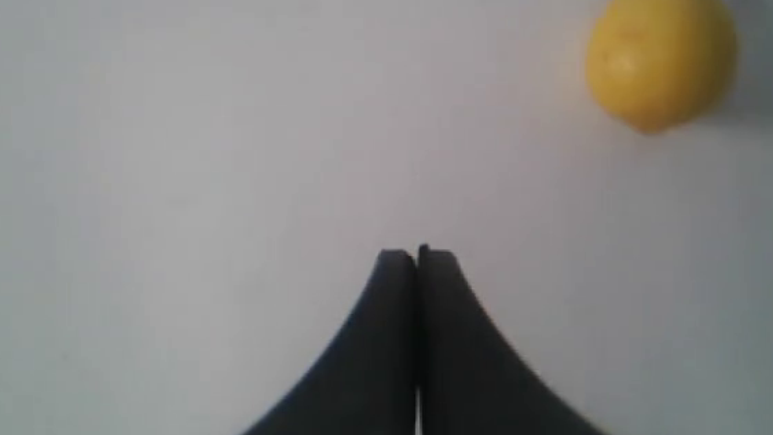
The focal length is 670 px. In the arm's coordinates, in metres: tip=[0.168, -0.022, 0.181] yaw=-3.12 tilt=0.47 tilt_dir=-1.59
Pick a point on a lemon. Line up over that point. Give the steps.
Lemon: at (660, 50)
Going straight down, the gripper lands at: (402, 238)
Error right in the image ≈ 0.092 m
Error up in the image ≈ 0.071 m
Image right, in the arm's axes = (cos(yaw), sin(yaw)) = (cos(-3.12), sin(-3.12)) = (-1.000, -0.022)
Image up, in the arm's axes = (-sin(yaw), cos(yaw)) = (0.022, -1.000)
Move = error right × image right + error up × image up = 0.092 × (-1.000, -0.022) + 0.071 × (0.022, -1.000) = (-0.090, -0.073) m
Target = tip + move = (0.168, -0.022) + (-0.090, -0.073) = (0.078, -0.095) m
Distance to move = √((-0.090)² + (-0.073)²) = 0.116 m
Already lined up (within 0.02 m)? 0.116 ≥ 0.02, so no
